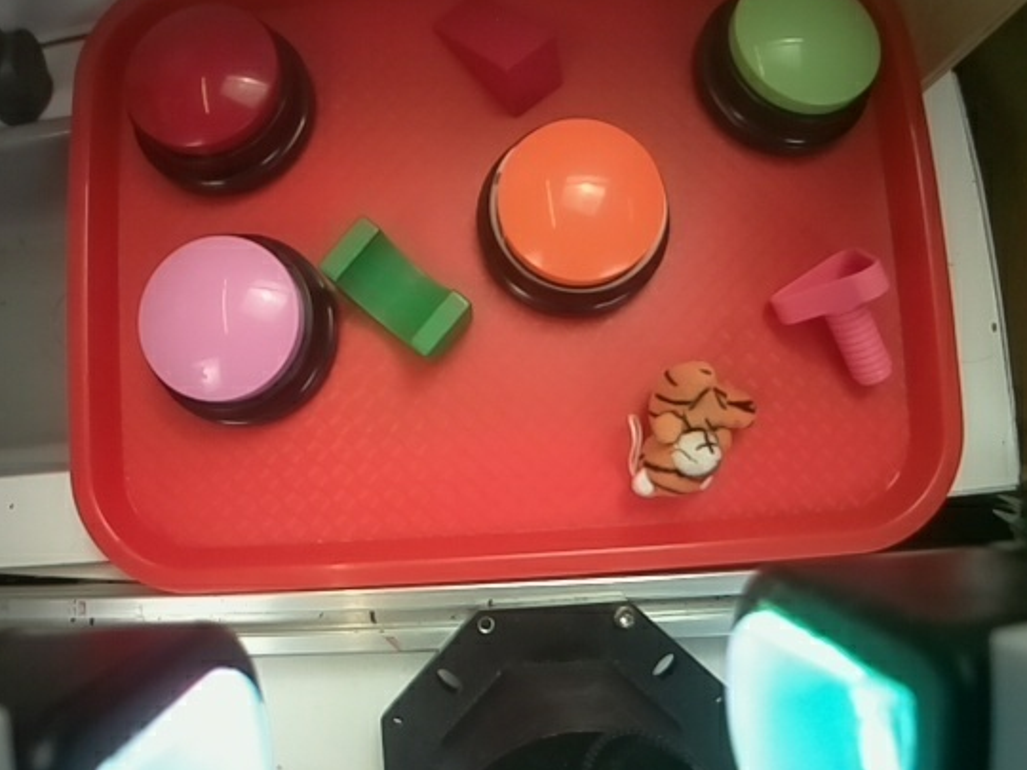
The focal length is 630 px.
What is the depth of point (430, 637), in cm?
28.6
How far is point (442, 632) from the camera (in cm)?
28.6
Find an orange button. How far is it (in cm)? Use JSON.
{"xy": [579, 204], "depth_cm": 25.9}
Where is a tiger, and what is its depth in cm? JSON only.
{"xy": [695, 430], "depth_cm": 26.2}
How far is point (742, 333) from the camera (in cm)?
29.2
